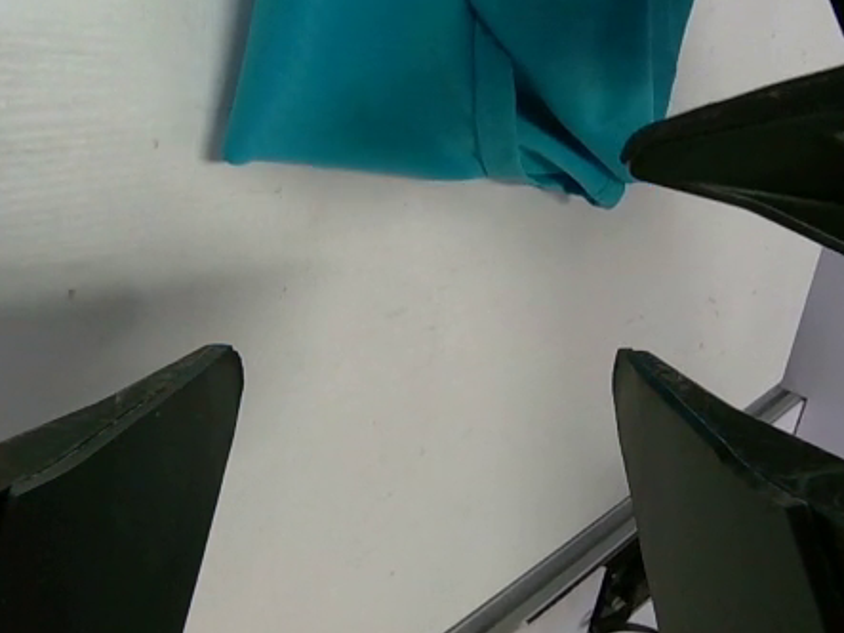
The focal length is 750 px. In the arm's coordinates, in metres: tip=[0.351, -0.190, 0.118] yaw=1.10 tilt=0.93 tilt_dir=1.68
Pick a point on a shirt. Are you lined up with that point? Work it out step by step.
Shirt: pixel (391, 29)
Going straight down, the gripper lands at: (166, 239)
Gap right in the picture ≈ 0.064 m
Gap up in the picture ≈ 0.054 m
Picture right, in the arm's axes = (cos(yaw), sin(yaw)) = (cos(1.10), sin(1.10)) = (0.454, 0.891)
Picture up, in the arm's axes = (-sin(yaw), cos(yaw)) = (-0.891, 0.454)
Move = gap right · picture right + gap up · picture up = 0.064 · (0.454, 0.891) + 0.054 · (-0.891, 0.454) = (-0.019, 0.082) m
Target = tip + move = (0.351, -0.190) + (-0.019, 0.082) = (0.332, -0.108) m
Distance to move = √((-0.019)² + 0.082²) = 0.084 m
Lined up (within 0.02 m)? 0.084 ≥ 0.02, so no
